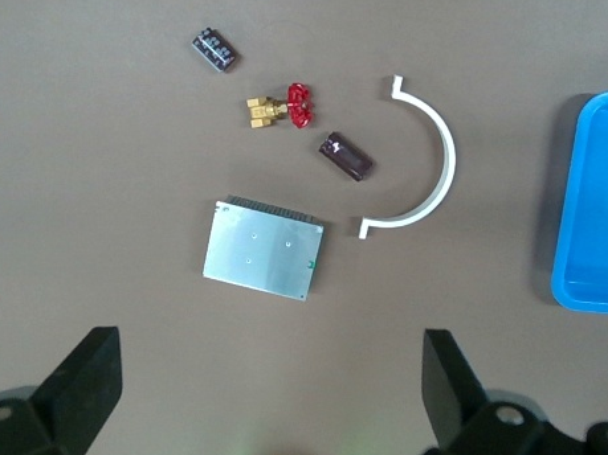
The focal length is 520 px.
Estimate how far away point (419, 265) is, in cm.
64.4
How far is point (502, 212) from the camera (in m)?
0.624
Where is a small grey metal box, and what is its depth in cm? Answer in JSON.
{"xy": [262, 244], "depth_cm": 61.3}
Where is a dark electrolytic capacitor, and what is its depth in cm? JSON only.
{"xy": [339, 150], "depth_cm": 59.9}
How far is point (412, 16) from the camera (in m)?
0.590
